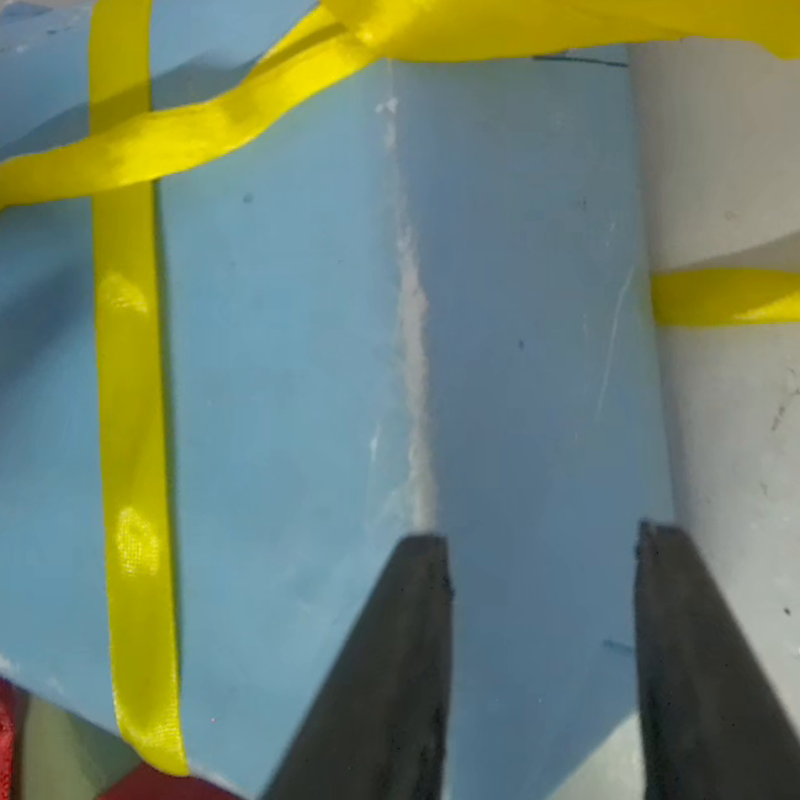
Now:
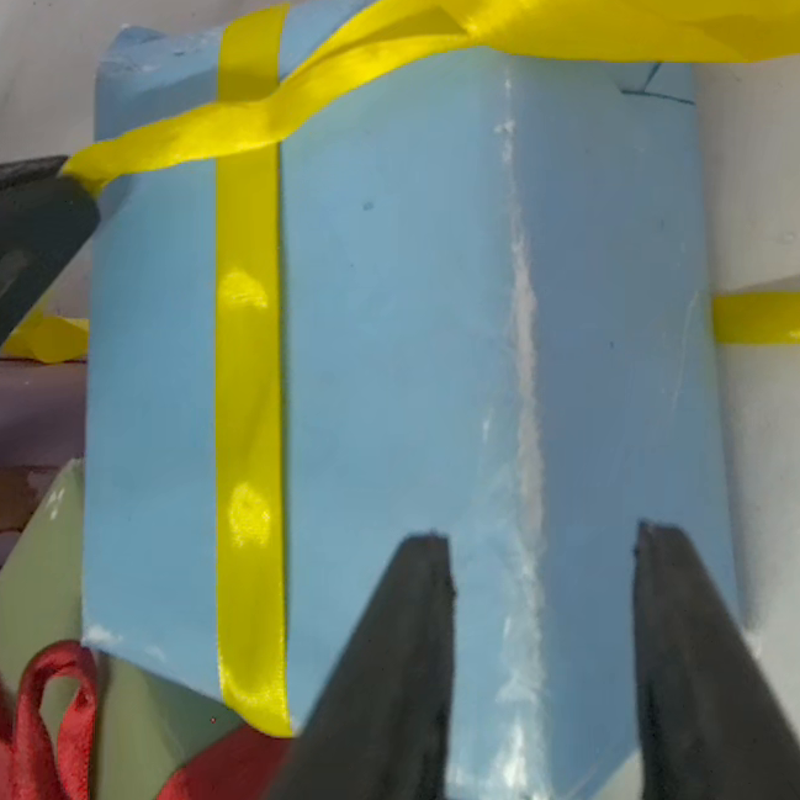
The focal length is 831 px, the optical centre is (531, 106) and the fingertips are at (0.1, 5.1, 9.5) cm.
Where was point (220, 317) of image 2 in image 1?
[101, 324]
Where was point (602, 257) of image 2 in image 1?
[509, 247]
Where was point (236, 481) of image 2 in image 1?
[122, 504]
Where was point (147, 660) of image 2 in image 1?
[47, 691]
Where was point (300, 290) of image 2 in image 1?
[180, 293]
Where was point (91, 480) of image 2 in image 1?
out of view
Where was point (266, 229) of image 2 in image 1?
[143, 226]
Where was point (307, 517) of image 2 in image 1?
[196, 542]
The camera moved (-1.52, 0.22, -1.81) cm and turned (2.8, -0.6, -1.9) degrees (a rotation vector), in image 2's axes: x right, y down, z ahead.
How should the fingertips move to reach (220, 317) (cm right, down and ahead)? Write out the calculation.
Same point in image 1: (101, 324)
Lens distortion: small
Without the rotation = (101, 324) rotated by (-2.8, 0.6, 1.9) degrees = (98, 352)
Parallax in x = 98 − 220 = -122 px
Pixels from centre = 98 − 531 = -433 px
Depth = (focal length × move right − pixels from centre × move ahead) ÷ parallax = (831 × (-1.52) − (-433) × (-1.81)) ÷ (-122) = (-1263.12 − 783.73) ÷ (-122) = -2046.85 ÷ (-122) = 16.8 cm
Right of the camera ≈ -6.3 cm
Down from the camera ≈ 4.0 cm
From the fingertips = (right, down, depth) − fingertips = (-6.3, 4.0, 16.8) − (0.1, 5.1, 9.5) = (-6.4, -1.1, 7.3) cm
Is that point where the fingertips would close? no
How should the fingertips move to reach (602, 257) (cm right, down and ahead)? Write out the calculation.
Same point in image 1: (509, 247)
Lens distortion: small
Without the rotation = (509, 247) rotated by (-2.8, 0.6, 1.9) degrees = (512, 288)
Parallax in x = 512 − 602 = -90 px
Pixels from centre = 512 − 531 = -19 px
Depth = (focal length × move right − pixels from centre × move ahead) ÷ parallax = (831 × (-1.52) − (-19) × (-1.81)) ÷ (-90) = (-1263.12 − 34.39) ÷ (-90) = -1297.51 ÷ (-90) = 14.4 cm
Right of the camera ≈ 1.2 cm
Down from the camera ≈ 2.4 cm
From the fingertips = (right, down, depth) − fingertips = (1.2, 2.4, 14.4) − (0.1, 5.1, 9.5) = (1.1, -2.7, 4.9) cm
Is that point where the fingertips would close? no
